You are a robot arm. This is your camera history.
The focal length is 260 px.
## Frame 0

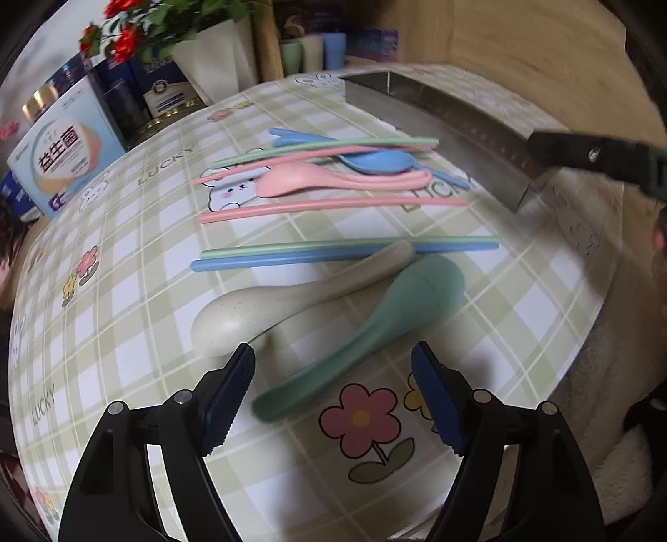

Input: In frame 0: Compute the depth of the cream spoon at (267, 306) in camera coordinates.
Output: About 14.7 cm.
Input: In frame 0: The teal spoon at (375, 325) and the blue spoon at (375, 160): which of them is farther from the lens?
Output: Farther: the blue spoon
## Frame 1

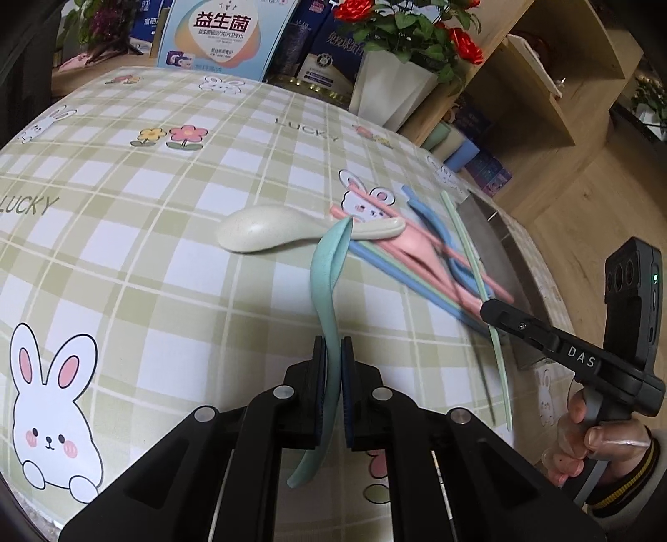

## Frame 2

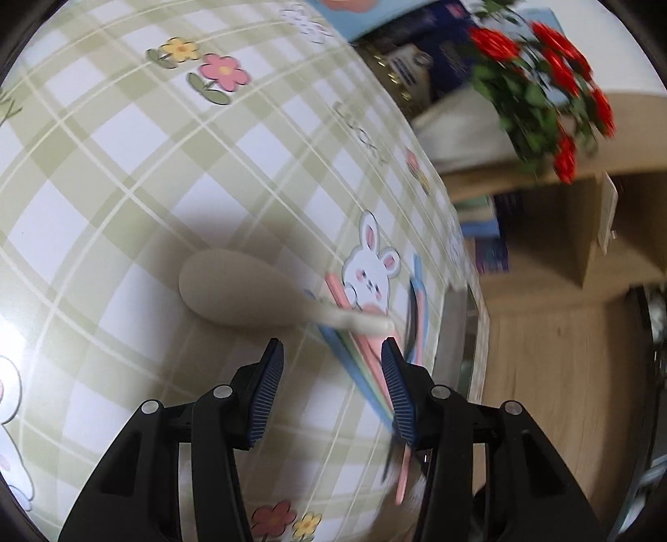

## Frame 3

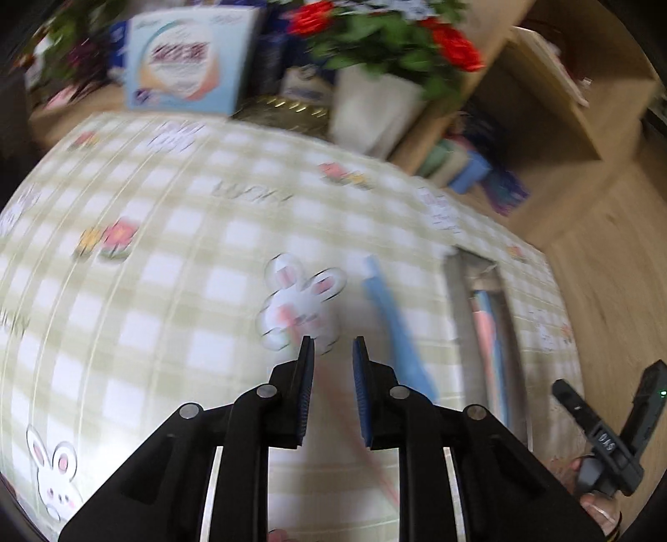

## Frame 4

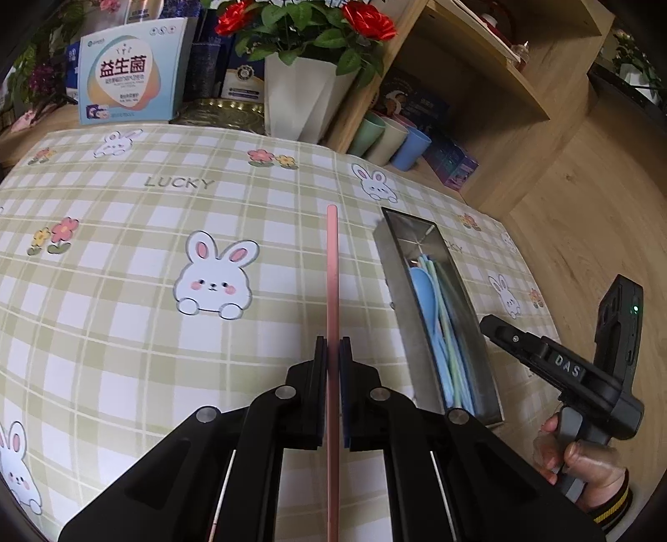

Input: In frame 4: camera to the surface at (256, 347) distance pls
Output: It's about 19.7 cm away.
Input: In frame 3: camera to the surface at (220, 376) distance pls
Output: About 17.6 cm.
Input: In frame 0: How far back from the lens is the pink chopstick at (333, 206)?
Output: Roughly 19.1 cm from the viewpoint.
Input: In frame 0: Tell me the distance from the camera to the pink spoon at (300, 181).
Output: It's 19.1 cm away.
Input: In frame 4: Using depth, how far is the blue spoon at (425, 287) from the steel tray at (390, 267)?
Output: roughly 4.9 cm
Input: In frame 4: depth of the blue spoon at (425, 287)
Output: 26.0 cm or so.
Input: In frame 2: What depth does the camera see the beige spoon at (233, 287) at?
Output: 12.0 cm from the camera.
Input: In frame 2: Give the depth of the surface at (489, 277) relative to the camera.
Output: Around 73.4 cm.
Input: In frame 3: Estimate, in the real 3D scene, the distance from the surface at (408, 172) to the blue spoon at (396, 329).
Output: I'd say 31.8 cm.
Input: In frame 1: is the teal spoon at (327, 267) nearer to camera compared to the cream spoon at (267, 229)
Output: yep
